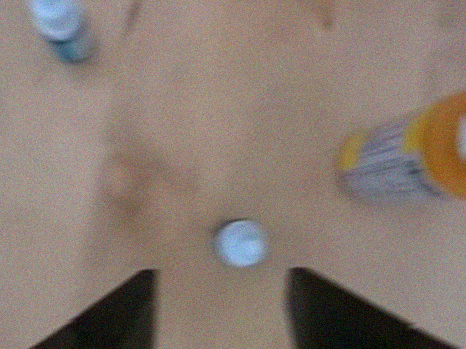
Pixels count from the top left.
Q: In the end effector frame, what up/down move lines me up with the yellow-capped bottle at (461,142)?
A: A correction of 1.2 in up.
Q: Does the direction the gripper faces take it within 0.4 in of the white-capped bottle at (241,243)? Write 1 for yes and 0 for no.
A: 0
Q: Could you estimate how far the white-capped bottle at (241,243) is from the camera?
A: It's about 6.7 in away.
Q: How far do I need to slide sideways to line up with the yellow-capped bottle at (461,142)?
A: Something like 2.9 in right.
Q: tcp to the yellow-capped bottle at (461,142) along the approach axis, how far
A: 1.1 in along the approach axis.
